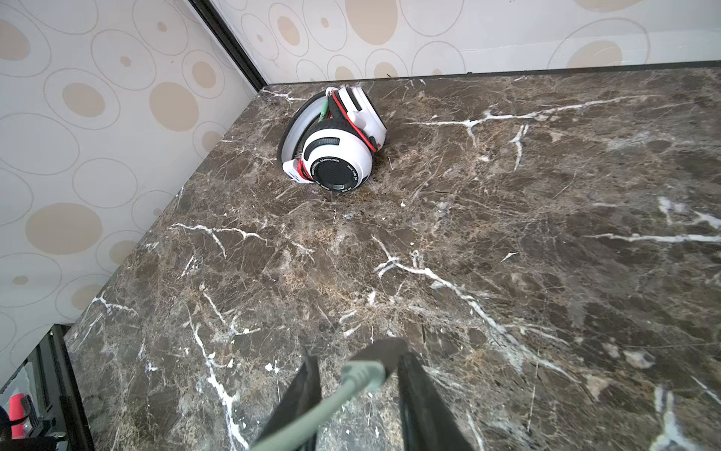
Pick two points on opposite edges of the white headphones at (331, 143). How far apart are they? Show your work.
Real span ≈ 13.6 cm
Opposite edges: (314, 182), (356, 87)
Span in the image = √((356 − 314)² + (182 − 87)²) = 104 px
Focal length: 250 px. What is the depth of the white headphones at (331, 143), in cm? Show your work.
Distance = focal length × real span / span in the image = 250 × 13.6 / 104 = 32.7 cm
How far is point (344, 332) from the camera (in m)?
0.289
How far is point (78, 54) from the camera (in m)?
0.490
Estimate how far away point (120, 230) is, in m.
0.599
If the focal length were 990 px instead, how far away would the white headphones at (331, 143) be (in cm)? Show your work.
Distance = focal length × real span / span in the image = 990 × 13.6 / 104 = 129.5 cm
